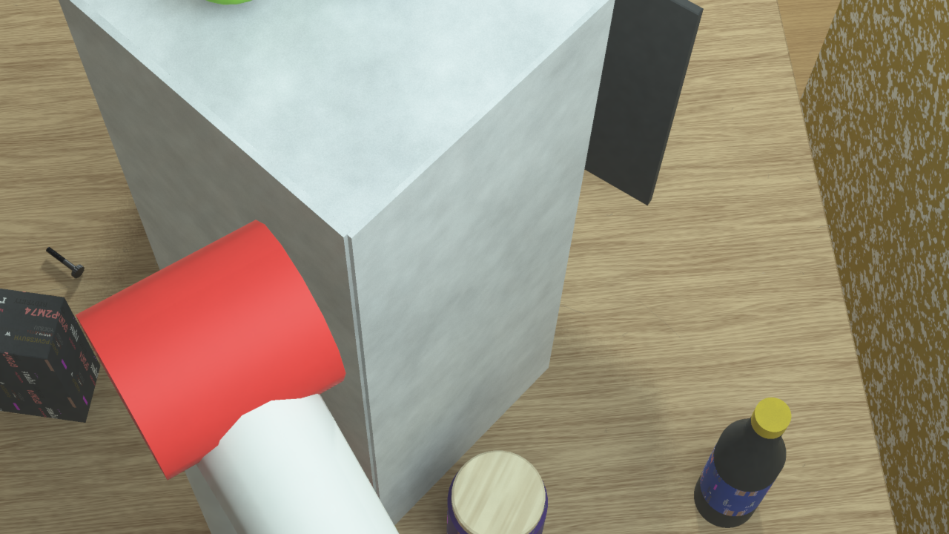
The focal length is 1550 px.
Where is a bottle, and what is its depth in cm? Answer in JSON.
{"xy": [744, 465], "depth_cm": 132.7}
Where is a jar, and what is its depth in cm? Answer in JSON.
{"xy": [497, 496], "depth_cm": 132.7}
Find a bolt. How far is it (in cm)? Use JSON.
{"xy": [74, 268], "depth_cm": 154.8}
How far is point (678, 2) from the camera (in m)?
1.228
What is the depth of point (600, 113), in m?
1.430
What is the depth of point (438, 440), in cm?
137.1
